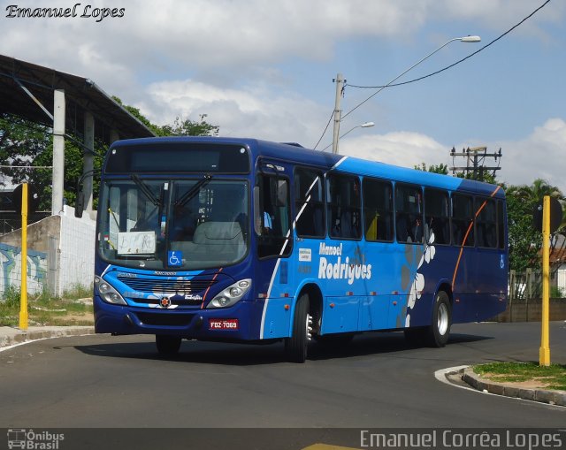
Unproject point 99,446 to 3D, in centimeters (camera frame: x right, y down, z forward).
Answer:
(-136, 164, 780)

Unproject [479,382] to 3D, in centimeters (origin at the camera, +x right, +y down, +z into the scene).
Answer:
(249, 199, 1330)

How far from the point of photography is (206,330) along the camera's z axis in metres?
14.3

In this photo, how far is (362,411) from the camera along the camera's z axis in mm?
10148

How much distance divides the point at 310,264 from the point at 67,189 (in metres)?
49.4

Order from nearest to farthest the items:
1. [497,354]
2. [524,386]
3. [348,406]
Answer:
1. [348,406]
2. [524,386]
3. [497,354]

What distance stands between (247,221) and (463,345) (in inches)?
350

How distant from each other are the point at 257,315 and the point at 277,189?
1.87m

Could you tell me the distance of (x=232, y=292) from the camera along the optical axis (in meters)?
14.3

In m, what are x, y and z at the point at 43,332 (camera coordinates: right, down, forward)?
(-4.41, 1.99, 19.42)

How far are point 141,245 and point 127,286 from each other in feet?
2.02

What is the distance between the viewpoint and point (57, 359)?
14727 millimetres

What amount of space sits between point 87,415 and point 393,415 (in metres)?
2.85

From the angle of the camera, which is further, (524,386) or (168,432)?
(524,386)

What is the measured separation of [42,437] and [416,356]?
35.8ft

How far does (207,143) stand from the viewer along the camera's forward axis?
14852mm

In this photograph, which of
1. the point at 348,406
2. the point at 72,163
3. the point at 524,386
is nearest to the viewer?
the point at 348,406

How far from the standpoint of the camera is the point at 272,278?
14758mm

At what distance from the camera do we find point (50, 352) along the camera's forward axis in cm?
1592

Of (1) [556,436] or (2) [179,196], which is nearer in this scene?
(1) [556,436]

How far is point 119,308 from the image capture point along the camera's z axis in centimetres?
1472

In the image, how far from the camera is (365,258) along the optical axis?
17.6m

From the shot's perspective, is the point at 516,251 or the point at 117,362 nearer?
the point at 117,362
